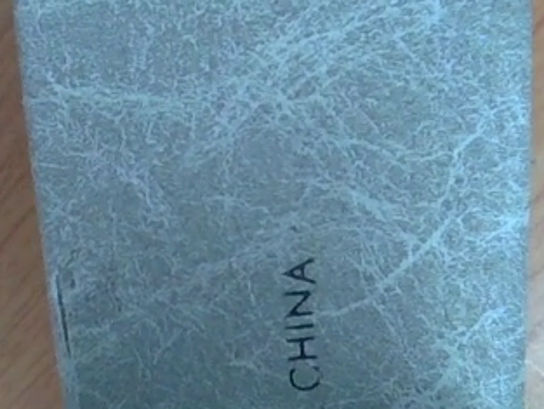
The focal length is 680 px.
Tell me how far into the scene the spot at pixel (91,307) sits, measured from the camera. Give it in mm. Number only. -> 91
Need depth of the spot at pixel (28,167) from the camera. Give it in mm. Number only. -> 125
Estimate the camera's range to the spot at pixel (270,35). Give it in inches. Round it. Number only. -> 3
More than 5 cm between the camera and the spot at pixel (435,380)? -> Yes.
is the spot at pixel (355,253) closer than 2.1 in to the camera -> No.
